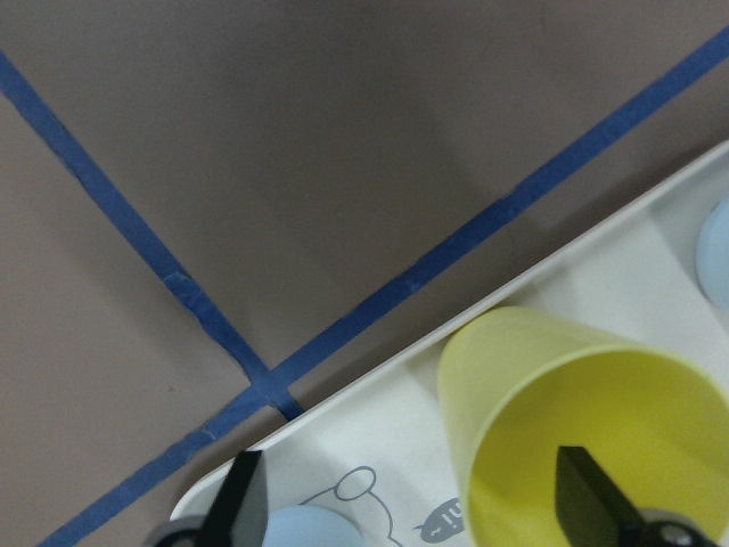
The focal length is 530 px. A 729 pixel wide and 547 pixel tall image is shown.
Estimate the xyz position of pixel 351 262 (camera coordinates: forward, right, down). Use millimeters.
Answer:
(208, -6, -5)

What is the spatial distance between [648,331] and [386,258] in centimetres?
11.1

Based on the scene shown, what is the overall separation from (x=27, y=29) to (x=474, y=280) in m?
0.188

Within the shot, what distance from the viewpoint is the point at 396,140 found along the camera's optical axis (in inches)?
7.91

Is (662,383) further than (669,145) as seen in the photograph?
No

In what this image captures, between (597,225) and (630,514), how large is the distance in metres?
0.124

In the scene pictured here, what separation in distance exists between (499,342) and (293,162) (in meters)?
0.100

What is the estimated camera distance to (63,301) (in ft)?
0.664

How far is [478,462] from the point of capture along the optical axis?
19.1 cm

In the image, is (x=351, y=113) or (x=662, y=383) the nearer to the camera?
(x=662, y=383)

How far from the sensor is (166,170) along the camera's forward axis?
0.646 ft

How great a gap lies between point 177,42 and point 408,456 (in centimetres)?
18.3

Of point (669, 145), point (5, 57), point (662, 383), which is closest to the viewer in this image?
point (662, 383)

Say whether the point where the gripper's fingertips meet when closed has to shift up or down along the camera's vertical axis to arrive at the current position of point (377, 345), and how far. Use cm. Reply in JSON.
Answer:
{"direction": "up", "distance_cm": 2.9}

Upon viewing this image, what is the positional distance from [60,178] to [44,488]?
0.412 feet

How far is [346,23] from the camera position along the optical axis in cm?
19.3

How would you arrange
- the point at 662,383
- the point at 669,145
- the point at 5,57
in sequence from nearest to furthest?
the point at 662,383 → the point at 5,57 → the point at 669,145

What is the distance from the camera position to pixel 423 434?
0.219 metres

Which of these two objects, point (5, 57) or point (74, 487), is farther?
point (74, 487)

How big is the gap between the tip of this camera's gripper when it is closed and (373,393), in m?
0.056

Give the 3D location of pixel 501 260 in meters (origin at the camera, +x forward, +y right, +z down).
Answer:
(0.211, 0.054, -0.006)

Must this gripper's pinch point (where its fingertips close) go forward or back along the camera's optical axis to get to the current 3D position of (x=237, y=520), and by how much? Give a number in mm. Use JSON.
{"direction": "back", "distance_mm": 49}

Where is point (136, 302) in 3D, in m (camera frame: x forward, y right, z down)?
(0.204, -0.090, 0.010)

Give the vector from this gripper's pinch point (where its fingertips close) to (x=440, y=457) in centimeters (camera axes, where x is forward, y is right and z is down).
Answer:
(6.2, 1.8, 1.9)

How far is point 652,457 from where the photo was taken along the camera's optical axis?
16.7cm

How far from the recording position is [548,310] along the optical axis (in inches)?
8.38

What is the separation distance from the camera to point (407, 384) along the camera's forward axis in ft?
0.704
